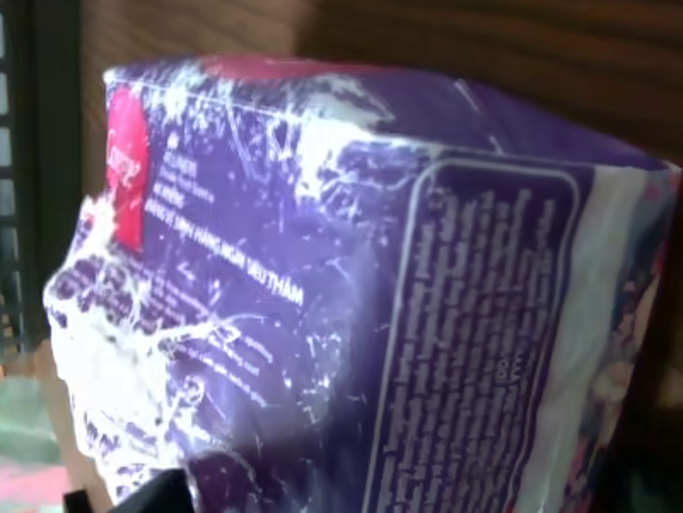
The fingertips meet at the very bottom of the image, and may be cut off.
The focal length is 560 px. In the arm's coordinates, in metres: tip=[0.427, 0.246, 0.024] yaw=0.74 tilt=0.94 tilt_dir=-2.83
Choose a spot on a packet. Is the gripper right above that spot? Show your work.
Packet: pixel (390, 339)
Spot straight below the gripper: (383, 505)
Error right in the picture ≈ 0.025 m
Error up in the picture ≈ 0.033 m
Picture right, in the arm's axes = (cos(yaw), sin(yaw)) = (cos(0.74), sin(0.74)) = (0.738, 0.674)
Picture up, in the arm's axes = (-sin(yaw), cos(yaw)) = (-0.674, 0.738)
Move = error right × picture right + error up × picture up = 0.025 × (0.738, 0.674) + 0.033 × (-0.674, 0.738) = (-0.004, 0.041) m
New position = tip + move = (0.427, 0.246) + (-0.004, 0.041) = (0.423, 0.287) m
Distance to move = √((-0.004)² + 0.041²) = 0.041 m
Lined up (within 0.02 m)? 0.041 ≥ 0.02, so no
